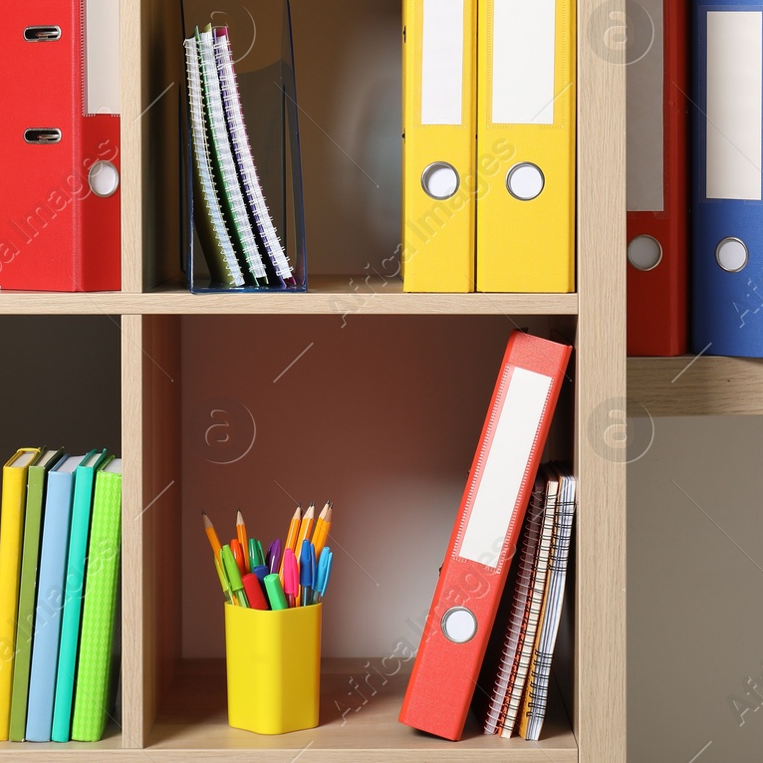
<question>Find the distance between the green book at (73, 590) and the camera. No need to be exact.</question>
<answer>I'd estimate 1.11 m.</answer>
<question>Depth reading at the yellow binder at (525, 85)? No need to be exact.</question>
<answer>Roughly 1.07 m from the viewpoint.</answer>
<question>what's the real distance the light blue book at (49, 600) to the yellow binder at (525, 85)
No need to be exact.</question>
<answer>Roughly 0.55 m in a straight line.</answer>
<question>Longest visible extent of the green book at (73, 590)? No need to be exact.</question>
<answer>Maybe 0.23 m.</answer>
